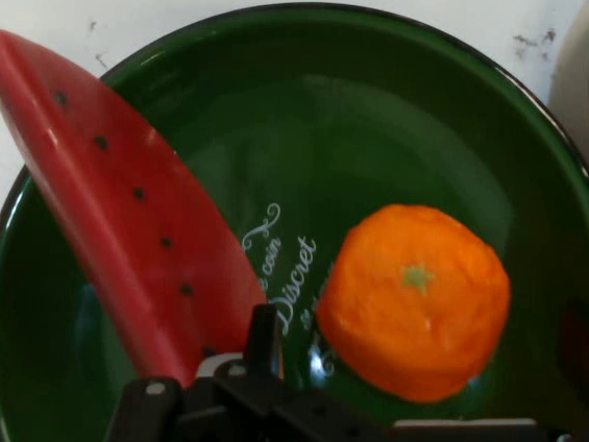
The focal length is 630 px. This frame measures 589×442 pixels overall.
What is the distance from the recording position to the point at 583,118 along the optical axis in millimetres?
250

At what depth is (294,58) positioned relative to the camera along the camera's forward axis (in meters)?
0.259

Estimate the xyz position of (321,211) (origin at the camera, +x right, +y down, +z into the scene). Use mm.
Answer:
(11, -4, 251)

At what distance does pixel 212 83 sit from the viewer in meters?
0.260

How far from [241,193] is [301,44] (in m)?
0.065

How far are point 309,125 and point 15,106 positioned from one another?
122 mm

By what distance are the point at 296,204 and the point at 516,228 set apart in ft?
0.276

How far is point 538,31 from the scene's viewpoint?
0.263 metres

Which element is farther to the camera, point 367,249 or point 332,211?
point 332,211

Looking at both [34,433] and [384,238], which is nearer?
[384,238]

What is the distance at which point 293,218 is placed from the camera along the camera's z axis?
25.2cm

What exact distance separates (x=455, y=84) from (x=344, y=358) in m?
0.111

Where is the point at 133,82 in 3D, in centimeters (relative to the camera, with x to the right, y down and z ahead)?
(-6.3, -5.4, 24.7)

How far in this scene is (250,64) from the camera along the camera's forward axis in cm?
26.0

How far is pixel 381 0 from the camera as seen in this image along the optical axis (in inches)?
10.93

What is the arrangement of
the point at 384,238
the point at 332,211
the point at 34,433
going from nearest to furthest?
the point at 384,238 < the point at 34,433 < the point at 332,211

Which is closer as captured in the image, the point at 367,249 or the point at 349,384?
the point at 367,249

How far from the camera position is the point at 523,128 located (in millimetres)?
224

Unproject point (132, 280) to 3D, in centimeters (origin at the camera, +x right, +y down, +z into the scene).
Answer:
(-4.1, 1.5, 16.0)

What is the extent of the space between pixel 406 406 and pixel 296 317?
0.051 m

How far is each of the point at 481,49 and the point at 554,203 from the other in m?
0.081

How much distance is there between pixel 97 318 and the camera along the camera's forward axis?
24.9 cm

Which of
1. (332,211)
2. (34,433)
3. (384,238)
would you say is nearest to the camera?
(384,238)
